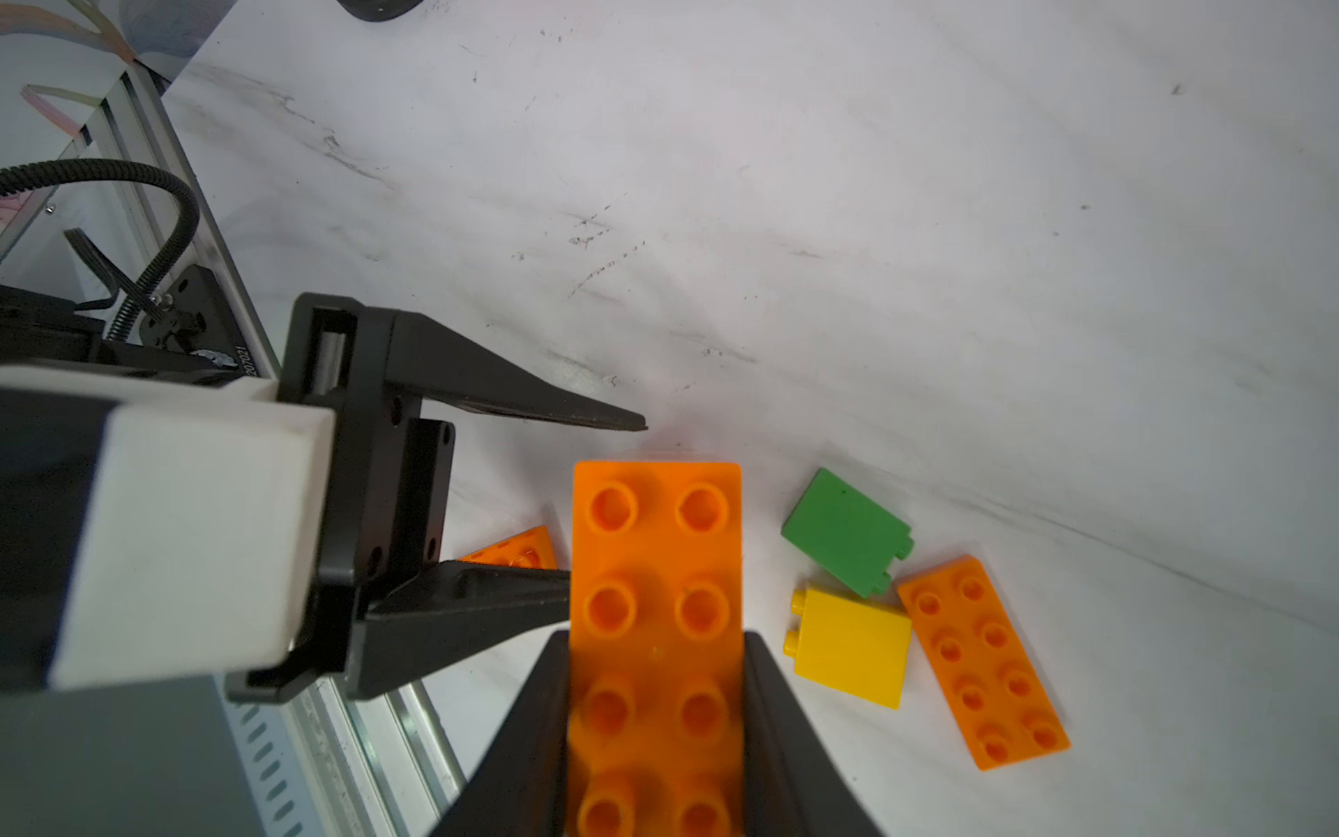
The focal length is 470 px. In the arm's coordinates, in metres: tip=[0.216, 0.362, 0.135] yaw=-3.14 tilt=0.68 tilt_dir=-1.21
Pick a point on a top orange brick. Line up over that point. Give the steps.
Top orange brick: pixel (657, 550)
Where the gripper would land: (657, 668)
Offset right in the picture ≈ 0.004 m
Offset up in the picture ≈ 0.024 m
Picture right, in the arm's axes = (cos(yaw), sin(yaw)) = (cos(-3.14), sin(-3.14)) = (-1.000, -0.002)
Picture up, in the arm's axes = (-sin(yaw), cos(yaw)) = (0.002, -1.000)
Move = offset right × picture right + offset up × picture up = 0.004 × (-1.000, -0.002) + 0.024 × (0.002, -1.000) = (-0.004, -0.024) m
Target = tip + move = (0.216, 0.362) + (-0.004, -0.024) = (0.212, 0.338) m
Distance to move = √((-0.004)² + (-0.024)²) = 0.024 m
Lined up before moving (within 0.02 m)? 0.024 ≥ 0.02, so no
